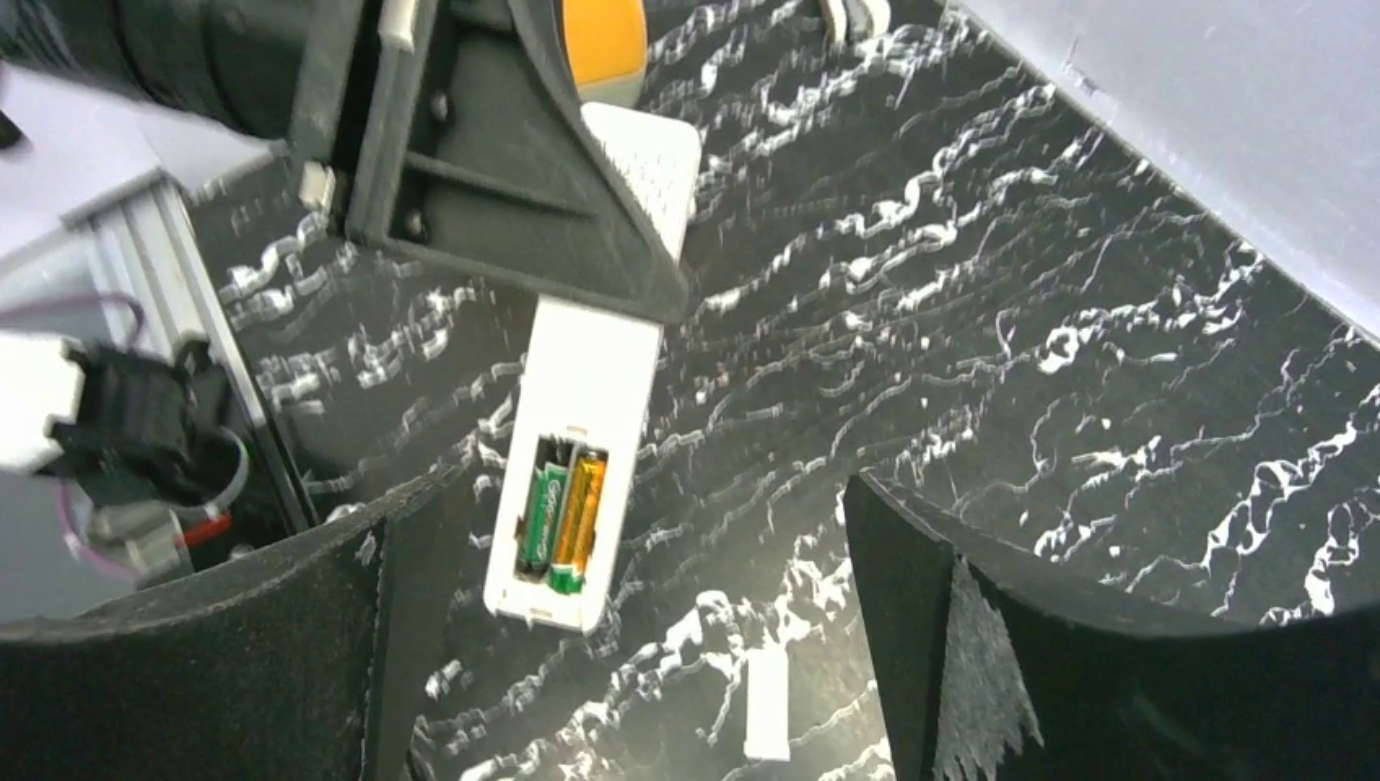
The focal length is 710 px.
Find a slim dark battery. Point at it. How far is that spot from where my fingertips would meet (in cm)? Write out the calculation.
Where the fingertips would meet: pixel (653, 481), depth ≈ 14.9 cm
Slim dark battery: pixel (539, 524), depth ≈ 20.2 cm
Ahead = object depth − fingertip depth = 20.2 − 14.9 = 5.3 cm
Right of the fingertips ≈ -3.6 cm
Down from the fingertips ≈ 1.9 cm
Total distance = √(ahead² + right² + down²) = √(5.3² + (-3.6)² + 1.9²) = 6.7 cm
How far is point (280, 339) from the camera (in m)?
0.574
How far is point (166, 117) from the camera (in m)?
0.608
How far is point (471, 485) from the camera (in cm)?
51.2
